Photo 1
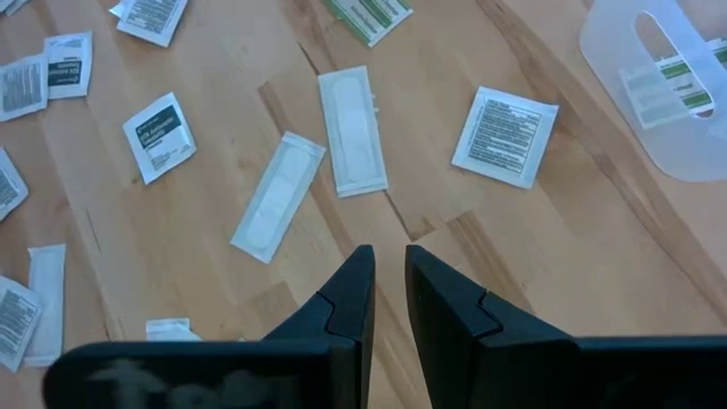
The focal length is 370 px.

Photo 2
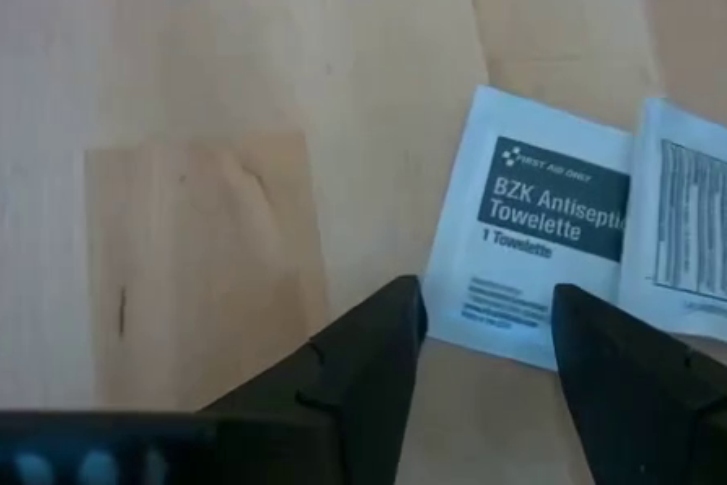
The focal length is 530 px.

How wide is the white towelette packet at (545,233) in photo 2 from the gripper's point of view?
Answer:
approximately 4.2 cm
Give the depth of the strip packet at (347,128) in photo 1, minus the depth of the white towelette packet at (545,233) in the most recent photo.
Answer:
14.0 cm
